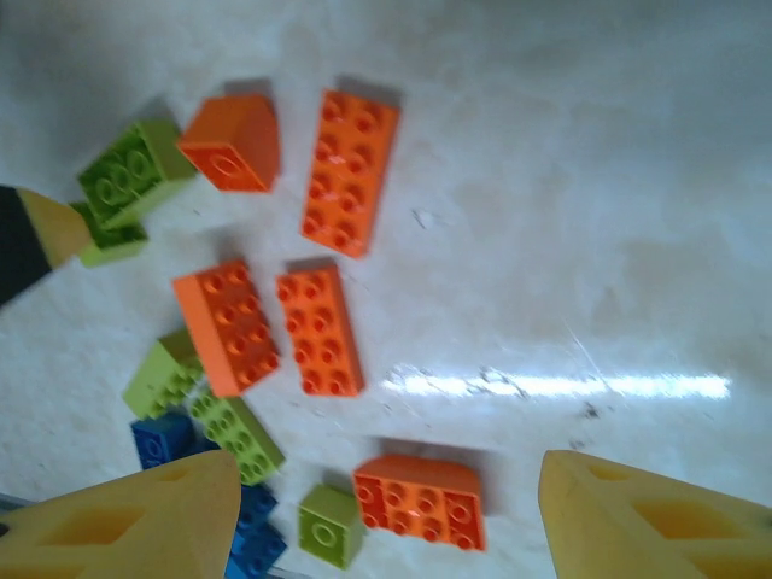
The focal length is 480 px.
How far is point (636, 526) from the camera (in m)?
0.063
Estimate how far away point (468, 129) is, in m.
0.177
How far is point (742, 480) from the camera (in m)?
0.171
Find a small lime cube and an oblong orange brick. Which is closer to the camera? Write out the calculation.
Small lime cube: at (328, 525), depth ~ 24.8 cm
Oblong orange brick: at (422, 499), depth ~ 21.1 cm
Comparison: 21.1 < 24.8
Closer: oblong orange brick
